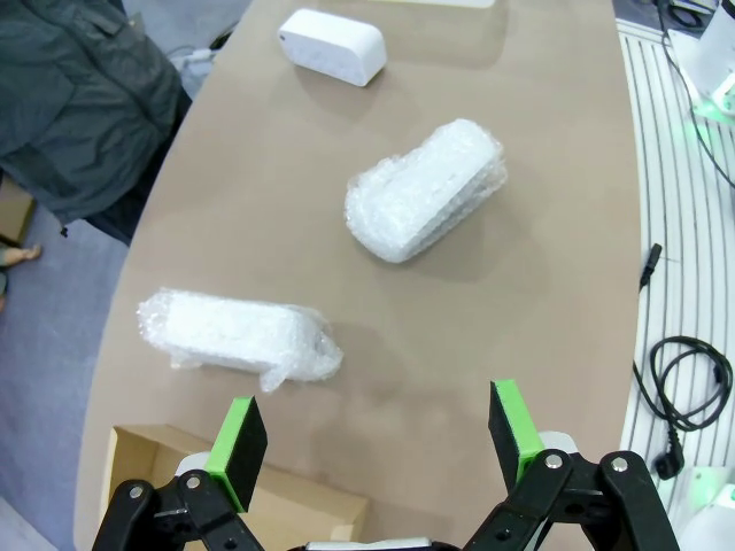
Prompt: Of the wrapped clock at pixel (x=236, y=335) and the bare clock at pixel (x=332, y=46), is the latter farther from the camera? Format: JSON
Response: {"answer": true}

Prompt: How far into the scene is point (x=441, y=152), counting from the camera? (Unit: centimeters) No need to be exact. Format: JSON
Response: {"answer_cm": 35}

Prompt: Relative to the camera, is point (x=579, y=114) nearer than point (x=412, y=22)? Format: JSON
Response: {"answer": true}

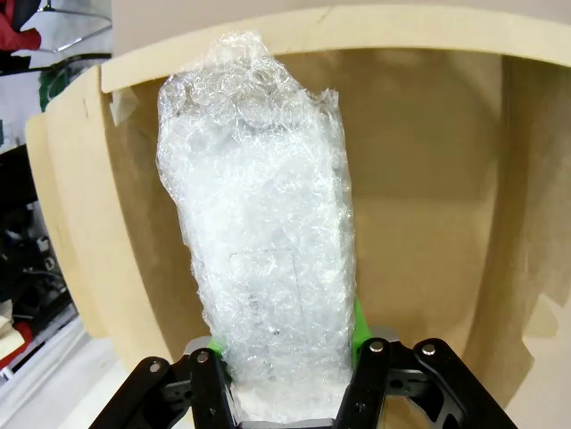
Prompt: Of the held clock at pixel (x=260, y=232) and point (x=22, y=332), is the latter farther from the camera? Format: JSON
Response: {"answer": true}

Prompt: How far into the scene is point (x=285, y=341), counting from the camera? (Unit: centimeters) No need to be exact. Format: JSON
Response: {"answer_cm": 11}

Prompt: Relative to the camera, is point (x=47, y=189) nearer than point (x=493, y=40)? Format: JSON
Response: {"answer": false}

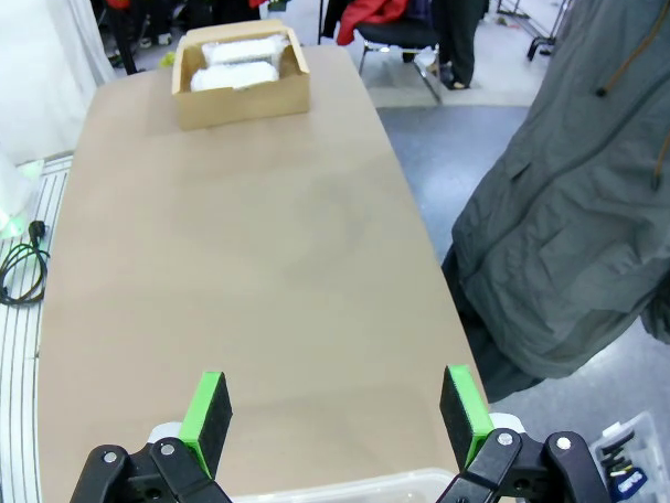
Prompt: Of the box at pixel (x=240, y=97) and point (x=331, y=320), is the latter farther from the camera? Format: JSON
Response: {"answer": false}

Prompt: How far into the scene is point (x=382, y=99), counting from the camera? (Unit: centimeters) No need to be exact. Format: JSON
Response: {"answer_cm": 218}

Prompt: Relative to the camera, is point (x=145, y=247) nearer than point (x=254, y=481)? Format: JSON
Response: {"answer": false}

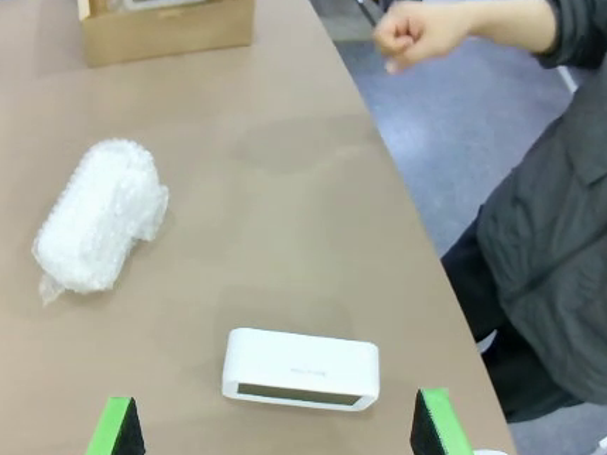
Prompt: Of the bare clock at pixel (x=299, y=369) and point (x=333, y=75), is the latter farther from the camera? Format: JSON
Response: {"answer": true}

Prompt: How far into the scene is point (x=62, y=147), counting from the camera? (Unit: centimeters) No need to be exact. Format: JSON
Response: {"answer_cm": 59}

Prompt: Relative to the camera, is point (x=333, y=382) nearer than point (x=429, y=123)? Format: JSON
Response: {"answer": true}

